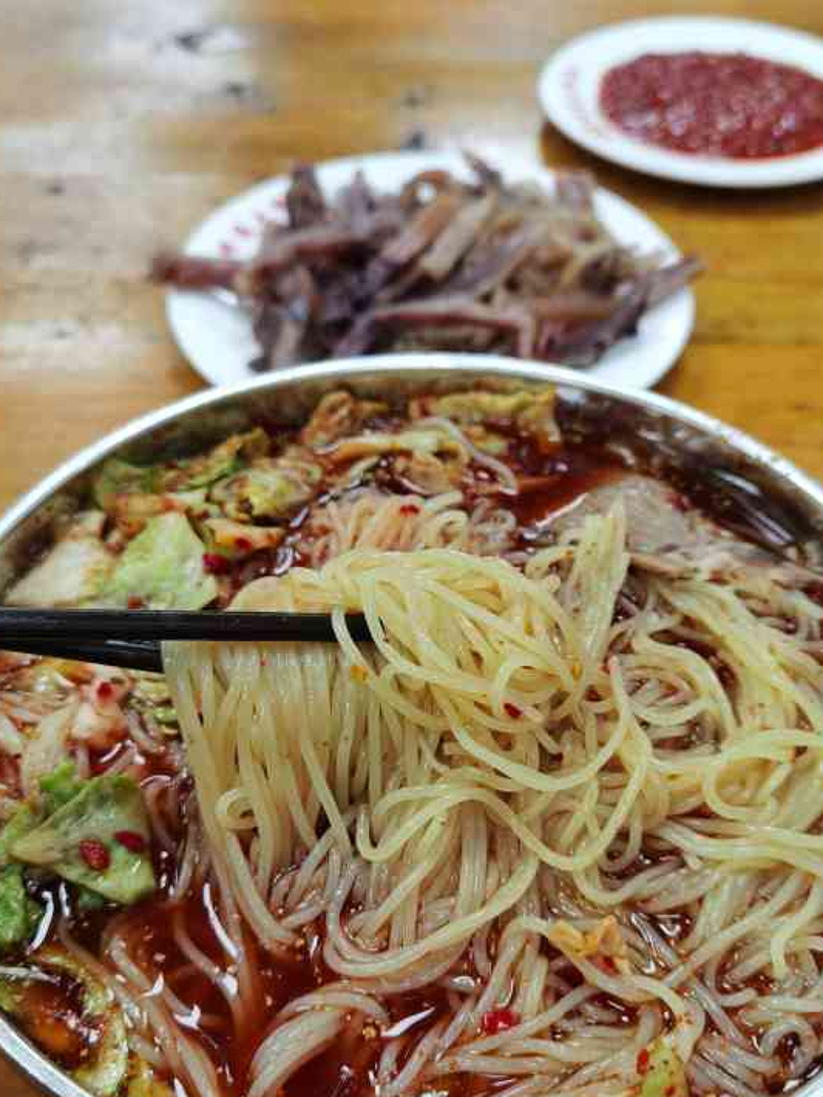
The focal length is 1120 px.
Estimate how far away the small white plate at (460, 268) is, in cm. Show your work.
Opposite edges: (170, 278), (690, 282)
Actual size: about 20.3 cm
Size in pixels = sqrt((690 - 170)^2 + (282 - 278)^2) = 520 px
Distance = focal length * actual size / size in pixels = 1120 * 20.3 / 520 = 43.7 cm
